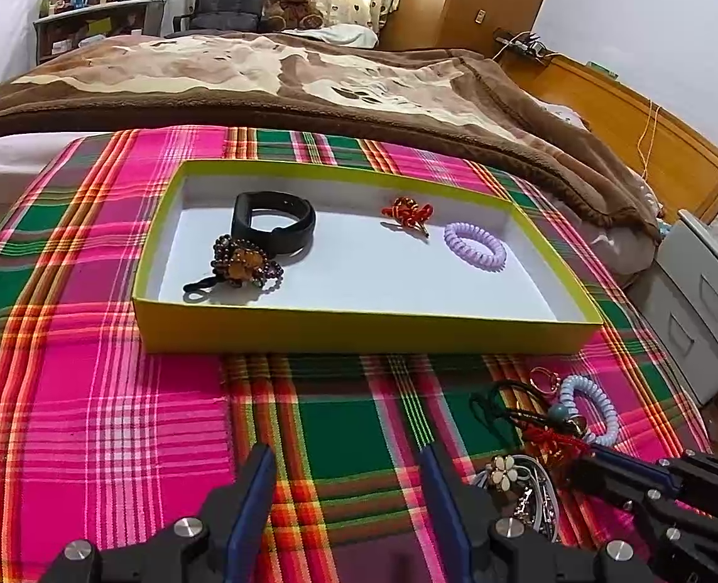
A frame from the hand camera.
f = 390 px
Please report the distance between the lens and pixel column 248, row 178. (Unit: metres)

That's 0.267 m.

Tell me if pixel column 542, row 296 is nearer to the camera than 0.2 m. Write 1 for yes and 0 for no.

0

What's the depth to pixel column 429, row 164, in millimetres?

It's roughly 425 mm from the lens.

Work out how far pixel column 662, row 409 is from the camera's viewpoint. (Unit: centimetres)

I'd estimate 23.6 cm.

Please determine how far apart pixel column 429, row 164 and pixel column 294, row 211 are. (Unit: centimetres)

I'd say 21.9 cm.

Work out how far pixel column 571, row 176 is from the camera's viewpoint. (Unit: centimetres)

Estimated at 69.9 cm.

